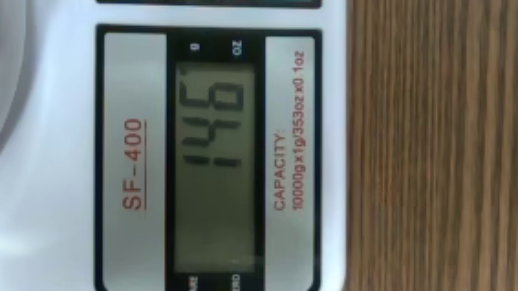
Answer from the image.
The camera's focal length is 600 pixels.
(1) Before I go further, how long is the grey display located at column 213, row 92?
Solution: 2.0 inches
